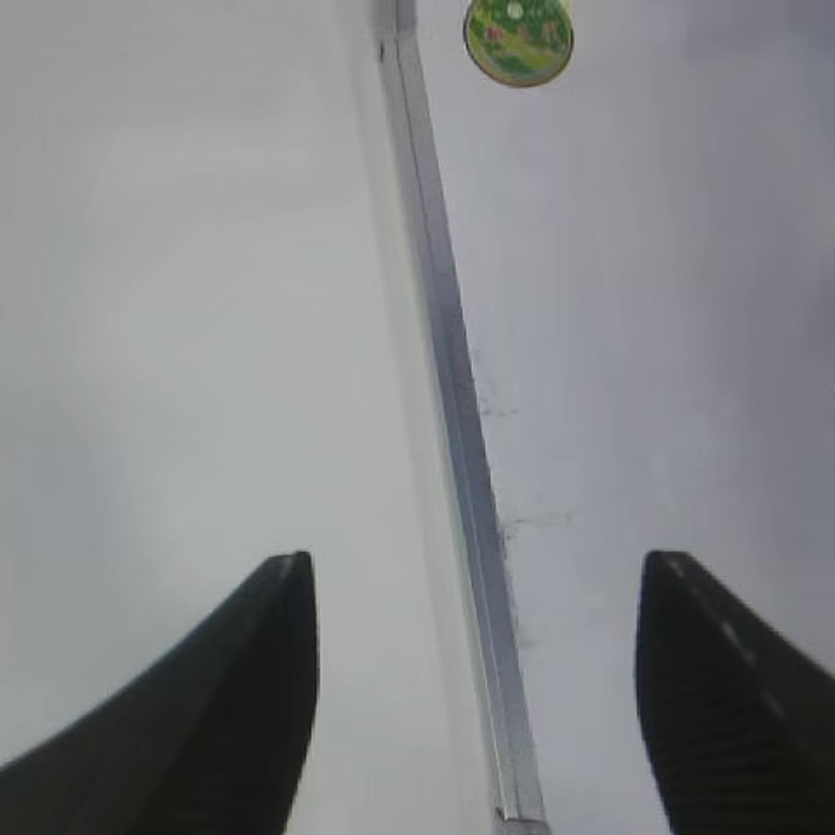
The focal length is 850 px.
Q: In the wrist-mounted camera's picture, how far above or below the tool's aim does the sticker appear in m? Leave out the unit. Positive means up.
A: 0.085
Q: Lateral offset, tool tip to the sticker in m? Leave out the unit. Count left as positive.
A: -0.024
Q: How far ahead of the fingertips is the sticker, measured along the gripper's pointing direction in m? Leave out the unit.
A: 0.381
